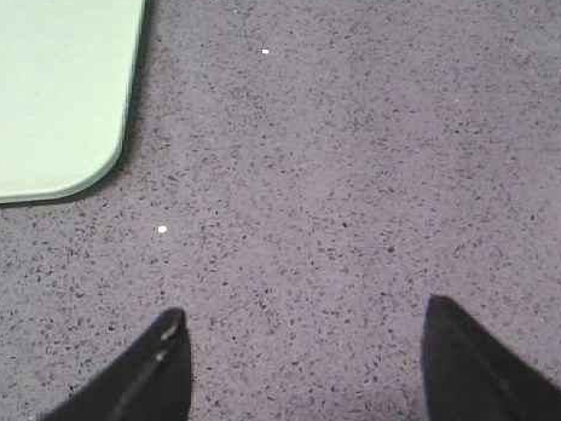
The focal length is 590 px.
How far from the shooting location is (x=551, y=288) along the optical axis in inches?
10.91

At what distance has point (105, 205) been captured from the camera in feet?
1.070

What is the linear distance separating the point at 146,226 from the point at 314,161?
9.7cm

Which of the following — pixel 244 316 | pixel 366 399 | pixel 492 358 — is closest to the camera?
pixel 492 358

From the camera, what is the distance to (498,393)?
0.260 feet

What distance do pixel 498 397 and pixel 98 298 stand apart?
0.246 metres

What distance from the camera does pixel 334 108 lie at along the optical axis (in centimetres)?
35.3

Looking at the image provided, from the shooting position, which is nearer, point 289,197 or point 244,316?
point 244,316

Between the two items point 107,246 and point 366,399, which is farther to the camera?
point 107,246

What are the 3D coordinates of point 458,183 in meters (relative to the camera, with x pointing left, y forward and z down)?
(-0.095, 0.315, -0.015)

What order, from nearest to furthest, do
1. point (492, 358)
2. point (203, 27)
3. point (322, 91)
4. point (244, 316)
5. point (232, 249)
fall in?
point (492, 358)
point (244, 316)
point (232, 249)
point (322, 91)
point (203, 27)

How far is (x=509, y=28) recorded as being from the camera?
1.250ft

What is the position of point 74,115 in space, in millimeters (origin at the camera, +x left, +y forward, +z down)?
(124, 363, -57)

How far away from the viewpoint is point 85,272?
0.995 ft

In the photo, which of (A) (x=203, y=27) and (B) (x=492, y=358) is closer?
(B) (x=492, y=358)

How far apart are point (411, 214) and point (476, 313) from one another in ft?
0.198

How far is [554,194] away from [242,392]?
18.6cm

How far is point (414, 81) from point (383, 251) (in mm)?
123

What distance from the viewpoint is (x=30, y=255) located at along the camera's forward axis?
31.2cm

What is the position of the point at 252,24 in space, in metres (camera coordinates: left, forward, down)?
(0.019, 0.404, -0.127)

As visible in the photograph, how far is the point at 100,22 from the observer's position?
41.2 centimetres

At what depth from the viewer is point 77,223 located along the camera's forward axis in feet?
1.053

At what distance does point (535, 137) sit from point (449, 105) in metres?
0.051
